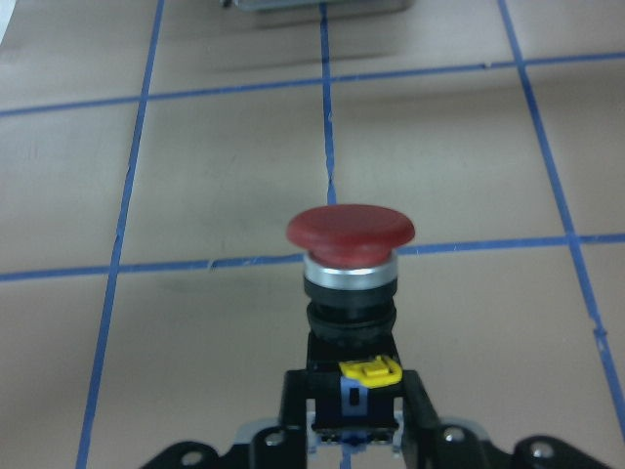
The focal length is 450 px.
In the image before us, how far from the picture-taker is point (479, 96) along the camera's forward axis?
0.545m

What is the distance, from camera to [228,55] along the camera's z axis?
61.3 centimetres

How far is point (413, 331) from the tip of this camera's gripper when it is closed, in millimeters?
287

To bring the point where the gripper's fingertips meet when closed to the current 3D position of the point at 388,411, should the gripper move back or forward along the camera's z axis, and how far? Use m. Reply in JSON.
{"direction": "back", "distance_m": 0.022}

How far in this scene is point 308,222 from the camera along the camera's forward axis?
146mm

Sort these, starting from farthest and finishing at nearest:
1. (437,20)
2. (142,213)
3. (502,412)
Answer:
1. (437,20)
2. (142,213)
3. (502,412)

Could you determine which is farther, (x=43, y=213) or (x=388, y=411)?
(x=43, y=213)

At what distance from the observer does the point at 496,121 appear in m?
0.527

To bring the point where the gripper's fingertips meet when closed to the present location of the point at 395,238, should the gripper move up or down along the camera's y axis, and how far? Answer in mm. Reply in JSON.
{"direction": "up", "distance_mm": 57}

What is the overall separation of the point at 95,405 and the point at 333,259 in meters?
0.397

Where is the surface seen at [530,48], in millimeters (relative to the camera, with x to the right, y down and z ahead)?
(272, -237, 570)

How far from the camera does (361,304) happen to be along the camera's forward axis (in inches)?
5.40

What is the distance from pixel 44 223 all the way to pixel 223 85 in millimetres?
274

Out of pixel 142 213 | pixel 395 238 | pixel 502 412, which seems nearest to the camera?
pixel 395 238

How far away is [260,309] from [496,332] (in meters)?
0.229

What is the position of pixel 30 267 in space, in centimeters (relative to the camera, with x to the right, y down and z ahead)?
(-31.7, 3.5, 50.3)

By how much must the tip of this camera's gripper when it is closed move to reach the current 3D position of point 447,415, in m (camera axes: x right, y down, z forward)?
(0.104, 0.101, 0.239)

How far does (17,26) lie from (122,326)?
20.85 inches

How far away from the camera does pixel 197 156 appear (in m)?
0.546

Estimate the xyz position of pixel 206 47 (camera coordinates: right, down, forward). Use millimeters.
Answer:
(-150, -260, 623)

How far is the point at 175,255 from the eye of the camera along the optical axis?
0.492 metres

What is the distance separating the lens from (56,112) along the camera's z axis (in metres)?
0.599

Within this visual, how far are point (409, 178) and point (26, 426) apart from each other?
459 millimetres

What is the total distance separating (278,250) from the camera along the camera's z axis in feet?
1.585

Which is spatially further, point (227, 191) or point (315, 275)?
point (227, 191)

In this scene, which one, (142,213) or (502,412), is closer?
(502,412)

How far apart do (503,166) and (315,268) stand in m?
0.426
